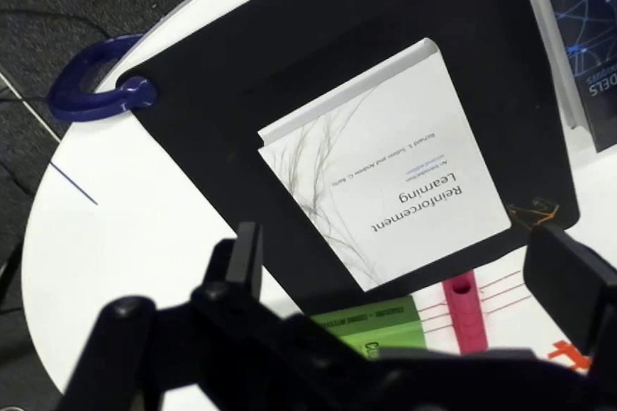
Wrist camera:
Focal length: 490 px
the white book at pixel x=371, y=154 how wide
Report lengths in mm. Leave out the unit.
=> 183
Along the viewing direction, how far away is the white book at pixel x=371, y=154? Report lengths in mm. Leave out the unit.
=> 474
